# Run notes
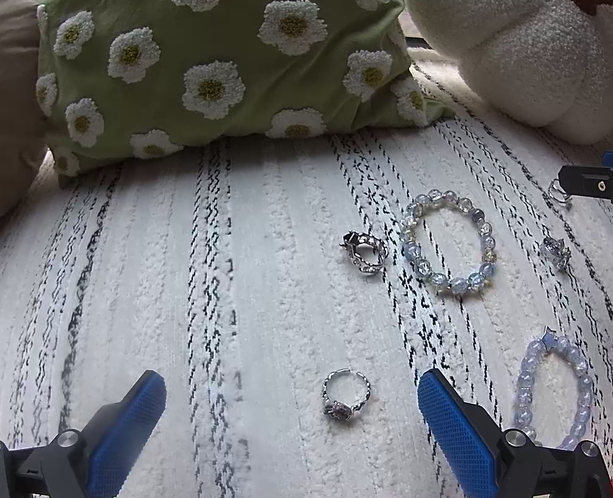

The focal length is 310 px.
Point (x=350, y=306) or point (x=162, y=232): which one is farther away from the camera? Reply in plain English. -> Point (x=162, y=232) is deeper.
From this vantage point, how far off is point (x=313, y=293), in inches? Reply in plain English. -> Close to 6.4 in.
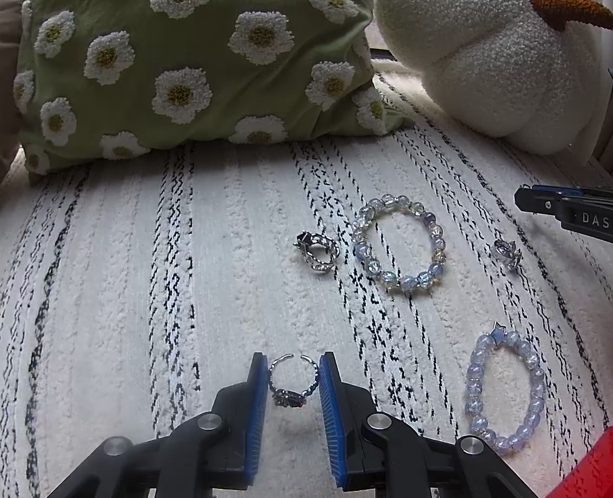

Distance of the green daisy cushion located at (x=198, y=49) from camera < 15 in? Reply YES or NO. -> YES
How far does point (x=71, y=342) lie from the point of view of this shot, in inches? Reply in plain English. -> Somewhere near 5.5 in.
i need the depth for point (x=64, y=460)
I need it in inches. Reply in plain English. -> 3.8 in.
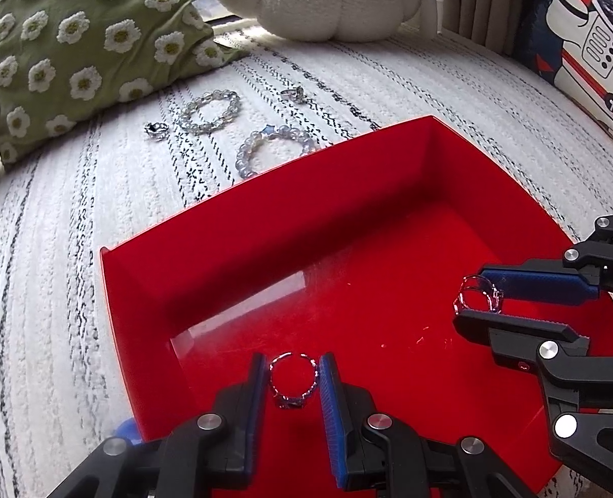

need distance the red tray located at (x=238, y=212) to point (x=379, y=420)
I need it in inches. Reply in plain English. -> That's roughly 4.5 in.
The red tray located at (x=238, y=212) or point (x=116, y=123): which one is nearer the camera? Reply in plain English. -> The red tray located at (x=238, y=212) is in front.
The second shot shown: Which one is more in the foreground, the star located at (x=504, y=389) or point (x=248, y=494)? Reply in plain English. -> Looks like point (x=248, y=494).
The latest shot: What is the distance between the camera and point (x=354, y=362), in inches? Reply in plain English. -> Somewhere near 5.7 in.
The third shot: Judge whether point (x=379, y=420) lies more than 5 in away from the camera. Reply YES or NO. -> NO
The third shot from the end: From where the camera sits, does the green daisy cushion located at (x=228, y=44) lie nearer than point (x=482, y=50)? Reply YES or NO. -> YES
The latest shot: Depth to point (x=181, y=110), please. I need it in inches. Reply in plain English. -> I'd estimate 11.8 in.
